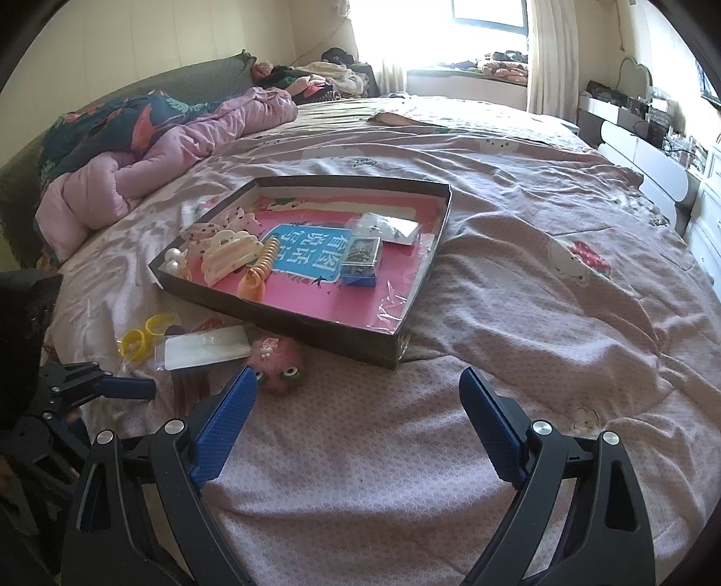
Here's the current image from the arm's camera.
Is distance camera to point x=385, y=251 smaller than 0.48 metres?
Yes.
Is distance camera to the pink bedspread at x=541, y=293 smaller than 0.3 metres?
Yes.
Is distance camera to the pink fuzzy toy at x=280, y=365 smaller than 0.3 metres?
Yes.
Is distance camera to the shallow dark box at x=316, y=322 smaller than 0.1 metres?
No.
